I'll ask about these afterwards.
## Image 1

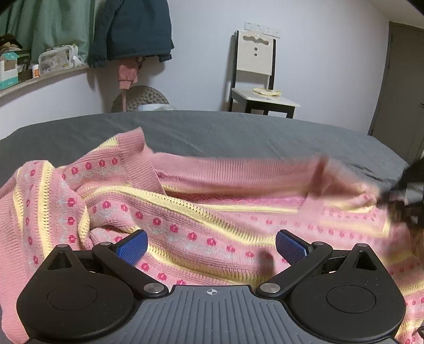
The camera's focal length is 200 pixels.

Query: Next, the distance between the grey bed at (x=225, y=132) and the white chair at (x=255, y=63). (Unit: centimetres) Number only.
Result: 133.4
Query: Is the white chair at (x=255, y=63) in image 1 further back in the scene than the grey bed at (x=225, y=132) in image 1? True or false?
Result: True
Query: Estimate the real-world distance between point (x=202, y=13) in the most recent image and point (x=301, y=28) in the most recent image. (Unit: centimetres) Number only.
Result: 90.9
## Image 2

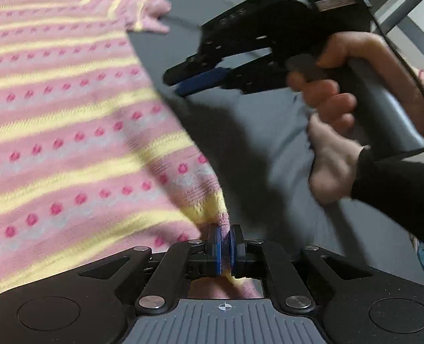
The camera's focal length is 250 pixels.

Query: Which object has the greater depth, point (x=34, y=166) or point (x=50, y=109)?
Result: point (x=50, y=109)
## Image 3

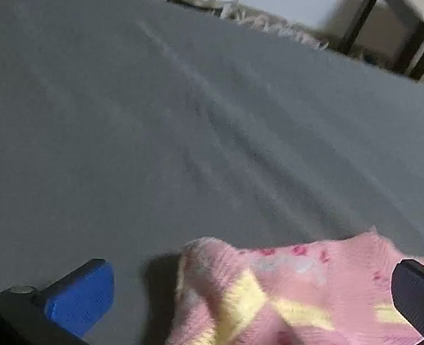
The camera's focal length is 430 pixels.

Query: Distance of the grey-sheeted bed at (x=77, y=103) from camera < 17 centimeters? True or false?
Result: False
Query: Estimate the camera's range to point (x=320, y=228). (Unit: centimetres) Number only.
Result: 21.6
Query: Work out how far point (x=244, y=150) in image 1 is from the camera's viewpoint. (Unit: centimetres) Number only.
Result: 33.6
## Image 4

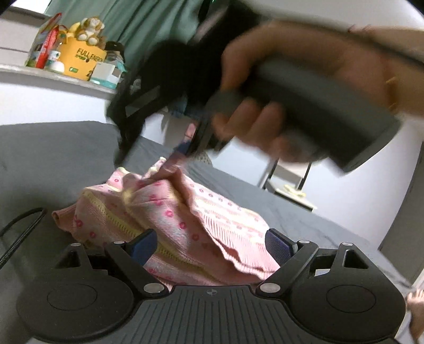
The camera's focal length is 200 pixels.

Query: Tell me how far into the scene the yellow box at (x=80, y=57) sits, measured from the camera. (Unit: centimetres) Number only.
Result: 69.4
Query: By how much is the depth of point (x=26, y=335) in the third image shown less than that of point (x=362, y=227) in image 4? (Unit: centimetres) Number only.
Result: 180.4
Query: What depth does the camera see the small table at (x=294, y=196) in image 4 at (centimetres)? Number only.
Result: 148.4
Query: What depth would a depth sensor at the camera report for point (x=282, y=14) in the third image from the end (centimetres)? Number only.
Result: 14.5
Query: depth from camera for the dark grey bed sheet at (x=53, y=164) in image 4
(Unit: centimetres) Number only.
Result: 24.4
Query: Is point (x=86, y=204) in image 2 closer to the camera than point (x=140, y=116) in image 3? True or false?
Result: True
